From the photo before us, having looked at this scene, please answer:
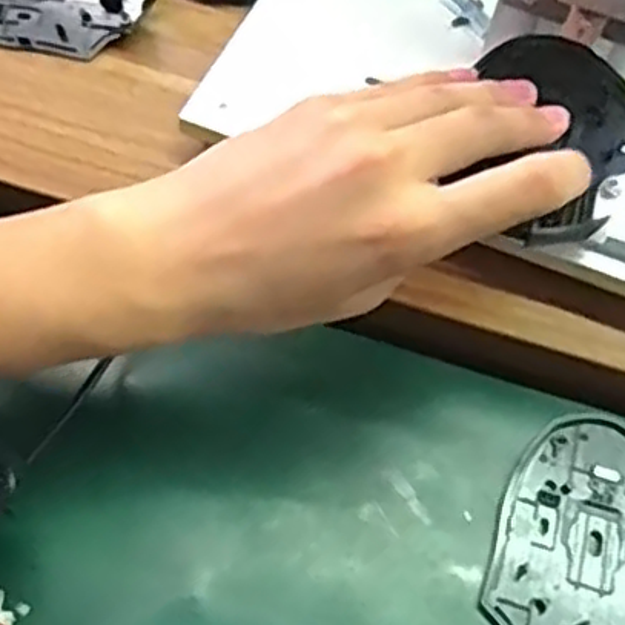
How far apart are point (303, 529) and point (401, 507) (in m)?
0.042

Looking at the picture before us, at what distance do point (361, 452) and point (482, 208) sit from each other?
0.143 m

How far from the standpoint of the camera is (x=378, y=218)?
0.282 m

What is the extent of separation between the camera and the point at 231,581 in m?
0.342

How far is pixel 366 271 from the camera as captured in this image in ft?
0.945

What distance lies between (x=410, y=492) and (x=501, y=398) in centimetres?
6.1

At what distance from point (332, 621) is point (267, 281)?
0.141m

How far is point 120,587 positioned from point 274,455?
0.275 ft

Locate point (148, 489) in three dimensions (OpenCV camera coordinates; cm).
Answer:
(-6.8, 7.3, 36.4)

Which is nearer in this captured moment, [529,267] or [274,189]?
[274,189]

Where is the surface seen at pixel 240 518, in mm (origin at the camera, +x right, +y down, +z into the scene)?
(-30, 84, 359)

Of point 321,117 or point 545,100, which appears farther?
point 545,100

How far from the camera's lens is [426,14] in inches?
17.78

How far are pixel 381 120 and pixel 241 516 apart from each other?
0.553ft

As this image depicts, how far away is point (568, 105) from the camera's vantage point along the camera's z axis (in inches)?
13.99

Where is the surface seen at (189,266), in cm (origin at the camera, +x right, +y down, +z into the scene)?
(-4.0, -1.5, 28.9)

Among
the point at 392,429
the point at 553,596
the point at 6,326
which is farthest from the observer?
the point at 392,429

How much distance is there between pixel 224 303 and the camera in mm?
297

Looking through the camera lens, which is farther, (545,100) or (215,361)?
(215,361)

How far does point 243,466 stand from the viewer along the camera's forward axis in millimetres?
376

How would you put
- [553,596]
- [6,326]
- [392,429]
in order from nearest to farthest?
1. [6,326]
2. [553,596]
3. [392,429]

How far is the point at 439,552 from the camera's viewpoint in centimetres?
35.8

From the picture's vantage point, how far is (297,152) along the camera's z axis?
0.291 m
